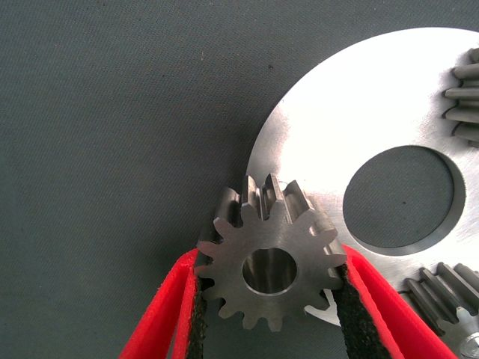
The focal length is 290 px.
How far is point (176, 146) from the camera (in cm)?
13.0
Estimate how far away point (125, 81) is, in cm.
12.3
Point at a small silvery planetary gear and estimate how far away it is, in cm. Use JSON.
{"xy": [280, 228], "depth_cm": 7.5}
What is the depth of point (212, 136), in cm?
12.7
